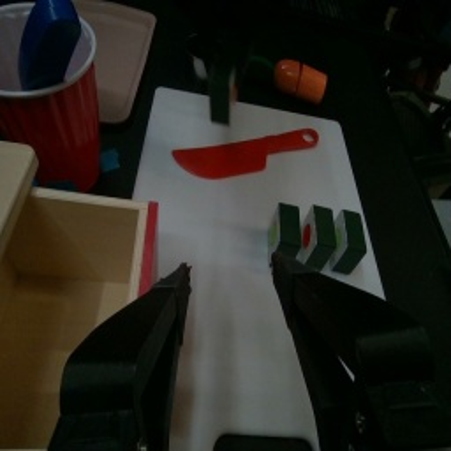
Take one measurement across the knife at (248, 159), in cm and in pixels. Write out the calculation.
Actual size ~ 3.5 cm
Edge pixels: (245, 142), (250, 171)
Size in pixels = sqrt((250 - 245)**2 + (171 - 142)**2) = 29 px
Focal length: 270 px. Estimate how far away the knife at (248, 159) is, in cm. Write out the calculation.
Distance from the camera = focal length * actual size / size in pixels = 270 * 3.5 / 29 = 32.6 cm
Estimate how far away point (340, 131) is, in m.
0.392
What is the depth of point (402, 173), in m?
0.377
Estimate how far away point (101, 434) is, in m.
0.066
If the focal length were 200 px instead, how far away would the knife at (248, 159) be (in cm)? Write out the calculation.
Distance from the camera = focal length * actual size / size in pixels = 200 * 3.5 / 29 = 24.1 cm
